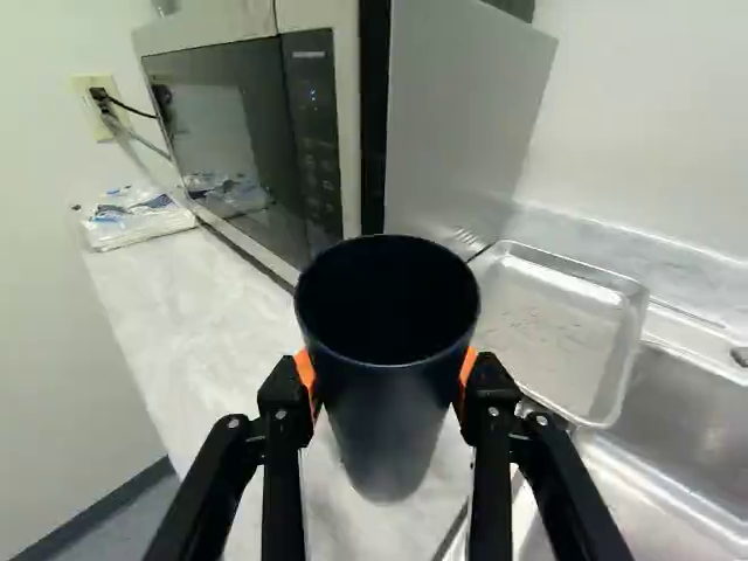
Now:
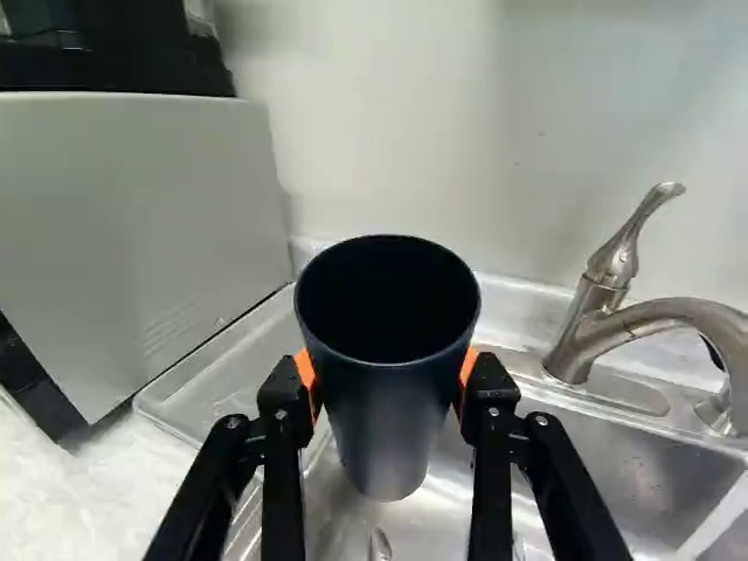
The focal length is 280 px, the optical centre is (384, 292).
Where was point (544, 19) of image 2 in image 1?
out of view
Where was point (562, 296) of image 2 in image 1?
out of view
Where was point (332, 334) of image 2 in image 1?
moved
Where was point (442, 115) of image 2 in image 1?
out of view
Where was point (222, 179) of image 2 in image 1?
[510, 116]
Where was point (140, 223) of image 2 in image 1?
[461, 147]
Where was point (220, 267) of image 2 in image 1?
[477, 207]
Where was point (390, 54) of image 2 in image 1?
out of view
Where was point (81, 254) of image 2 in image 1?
[430, 165]
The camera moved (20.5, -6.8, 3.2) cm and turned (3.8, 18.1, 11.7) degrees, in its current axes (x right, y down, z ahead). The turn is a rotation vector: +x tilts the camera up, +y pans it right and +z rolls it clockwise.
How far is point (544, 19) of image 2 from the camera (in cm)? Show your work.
Same point in image 1: out of view, so can't triangulate
Depth ≈ 30.9 cm
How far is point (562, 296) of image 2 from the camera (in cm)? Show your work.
Same point in image 1: out of view, so can't triangulate
Depth ≈ 42.7 cm
